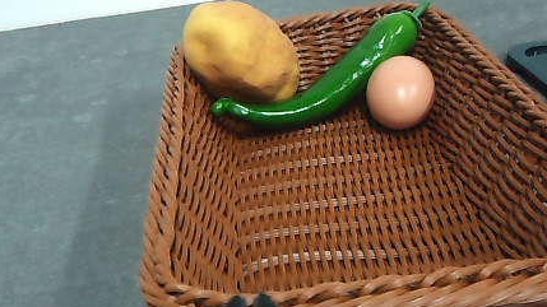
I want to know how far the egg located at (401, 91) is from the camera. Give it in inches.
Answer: About 14.2 inches from the camera.
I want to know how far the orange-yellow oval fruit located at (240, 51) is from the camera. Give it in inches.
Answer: About 14.0 inches from the camera.
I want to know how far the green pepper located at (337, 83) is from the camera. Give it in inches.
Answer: About 15.5 inches from the camera.
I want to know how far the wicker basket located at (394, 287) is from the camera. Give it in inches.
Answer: About 7.8 inches from the camera.
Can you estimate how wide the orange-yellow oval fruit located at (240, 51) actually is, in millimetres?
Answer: I'd put it at 77 millimetres.
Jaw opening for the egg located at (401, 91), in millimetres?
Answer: Something like 42 millimetres.
